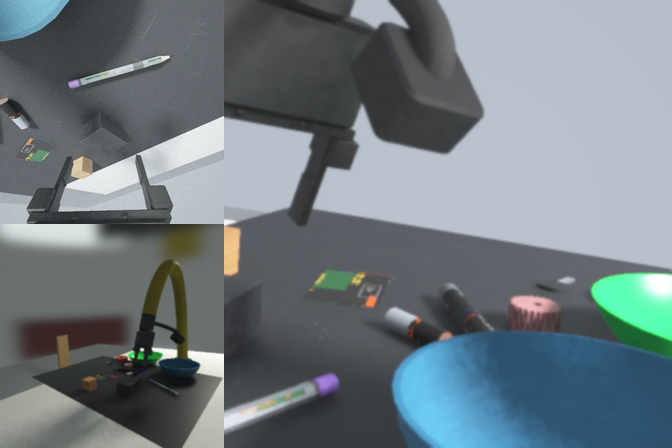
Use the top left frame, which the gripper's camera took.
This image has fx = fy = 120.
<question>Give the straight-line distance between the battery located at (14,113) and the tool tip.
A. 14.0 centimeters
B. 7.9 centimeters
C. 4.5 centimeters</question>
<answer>A</answer>
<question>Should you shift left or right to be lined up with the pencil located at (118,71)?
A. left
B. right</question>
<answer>B</answer>
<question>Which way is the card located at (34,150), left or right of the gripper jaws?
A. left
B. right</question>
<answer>A</answer>
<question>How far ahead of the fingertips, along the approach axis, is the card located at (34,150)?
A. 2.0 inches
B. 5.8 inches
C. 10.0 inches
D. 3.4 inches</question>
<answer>D</answer>
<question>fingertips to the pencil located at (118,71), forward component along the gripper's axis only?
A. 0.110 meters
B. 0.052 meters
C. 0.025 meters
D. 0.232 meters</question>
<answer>B</answer>
